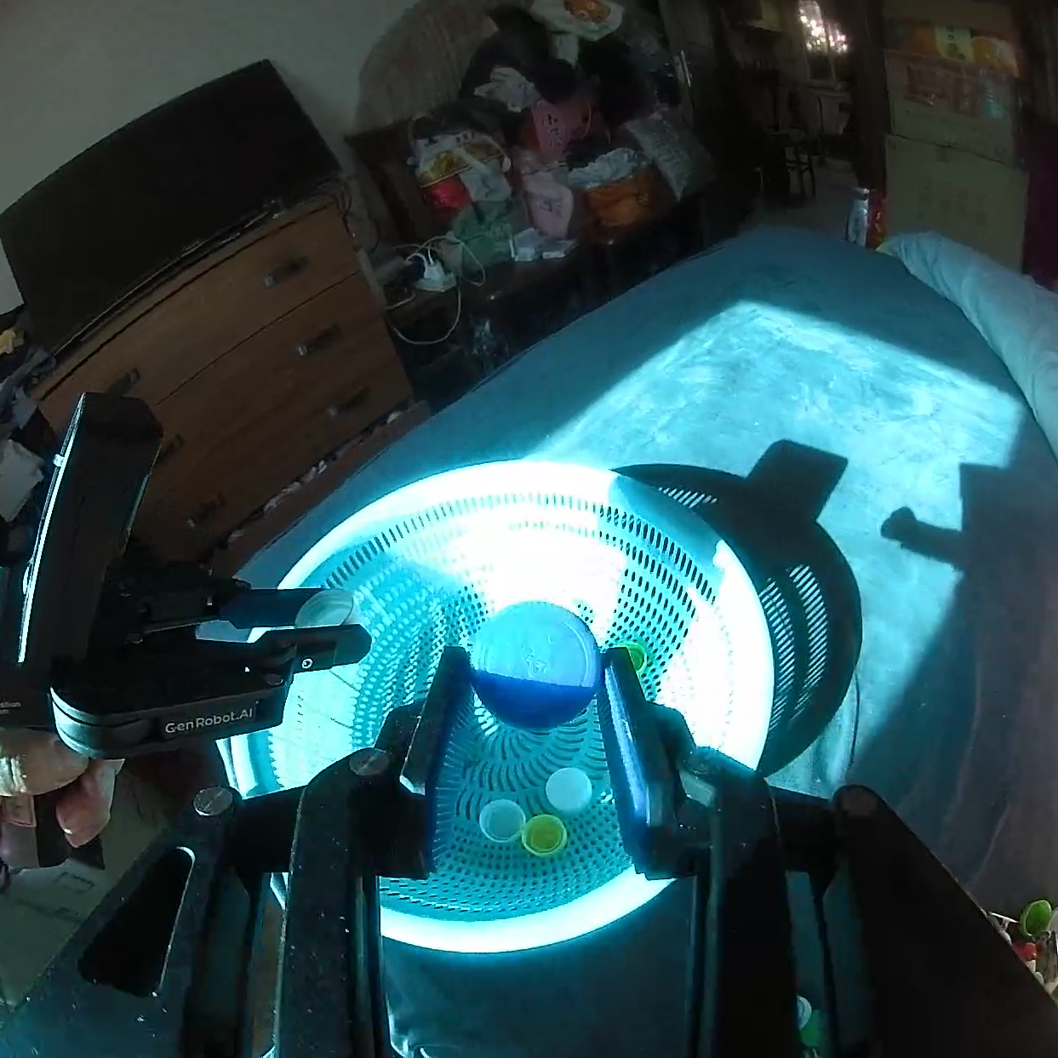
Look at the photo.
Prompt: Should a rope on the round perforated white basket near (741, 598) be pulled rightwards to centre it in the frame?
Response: No

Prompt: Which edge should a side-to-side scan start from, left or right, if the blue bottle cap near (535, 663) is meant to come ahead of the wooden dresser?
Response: Right

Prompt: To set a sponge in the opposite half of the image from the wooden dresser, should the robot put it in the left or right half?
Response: Right

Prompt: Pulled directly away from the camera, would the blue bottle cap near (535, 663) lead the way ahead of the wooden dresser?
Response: No

